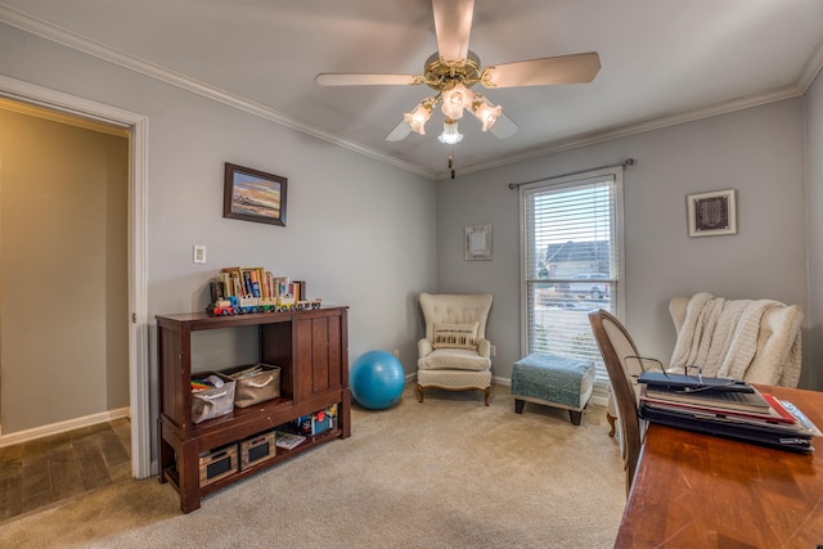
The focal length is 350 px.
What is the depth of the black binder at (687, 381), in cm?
97.5
